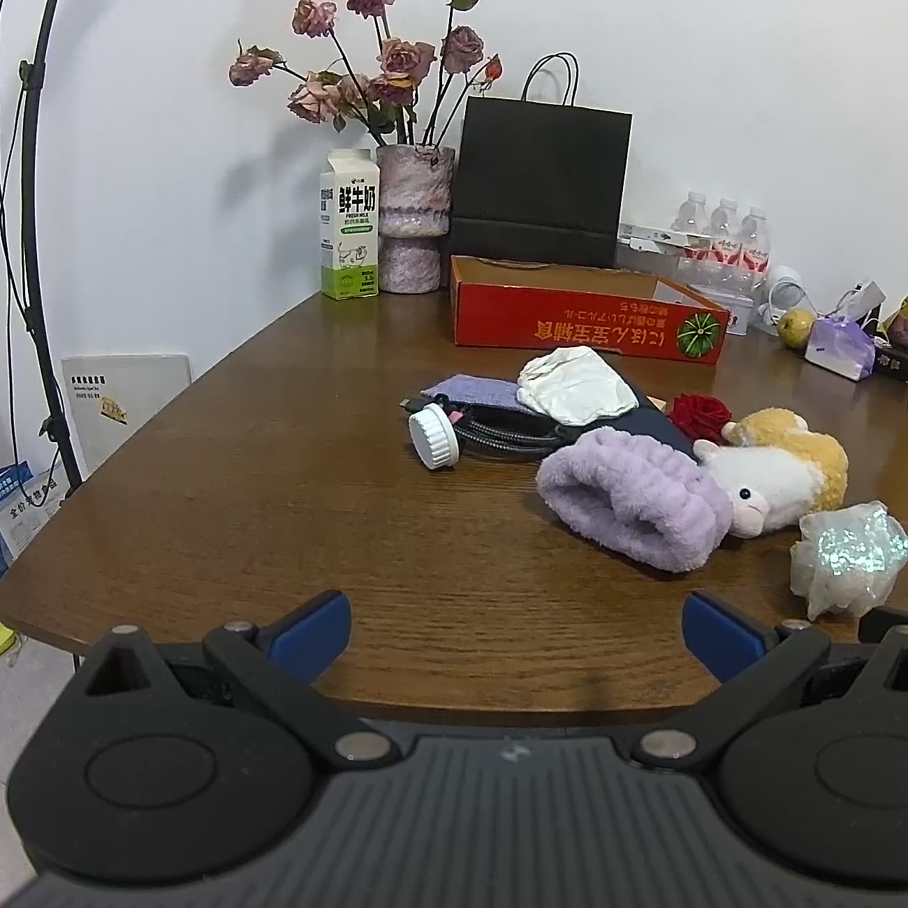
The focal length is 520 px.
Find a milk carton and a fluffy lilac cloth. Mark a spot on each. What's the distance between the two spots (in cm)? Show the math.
Milk carton: at (350, 187), depth ≈ 64.7 cm
Fluffy lilac cloth: at (622, 489), depth ≈ 24.5 cm
Offset in the image plane ≈ 50.4 cm
Depth offset = 64.7 − 24.5 = 40.2 cm
Distance = √(offset in the image plane² + depth offset²) = √(50.4² + 40.2²) = 64.5 cm
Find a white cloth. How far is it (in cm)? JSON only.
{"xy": [572, 385], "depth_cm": 37.0}
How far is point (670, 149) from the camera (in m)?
0.757
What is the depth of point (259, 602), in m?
0.215
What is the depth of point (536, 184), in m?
0.698
